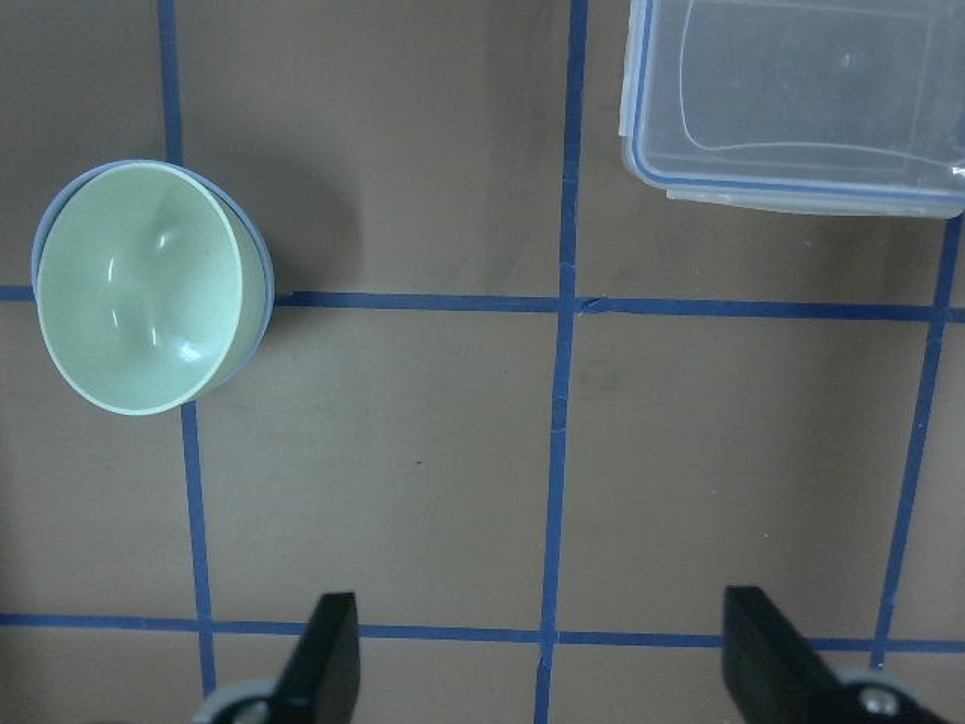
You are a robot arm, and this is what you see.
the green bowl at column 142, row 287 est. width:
13 centimetres
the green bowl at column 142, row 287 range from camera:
43 centimetres
